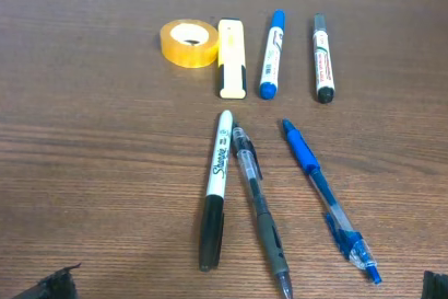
<question>If y coordinates were measured upward from the bottom edge of the photo, which of the Sharpie marker at (211, 223) or the blue-capped marker at (274, 39) would have the smaller y?</question>
<answer>The Sharpie marker.</answer>
<question>If this picture were rotated 90 degrees clockwise, which of the blue-capped marker at (274, 39) or the Sharpie marker at (211, 223) would be further left?</question>
<answer>The Sharpie marker.</answer>
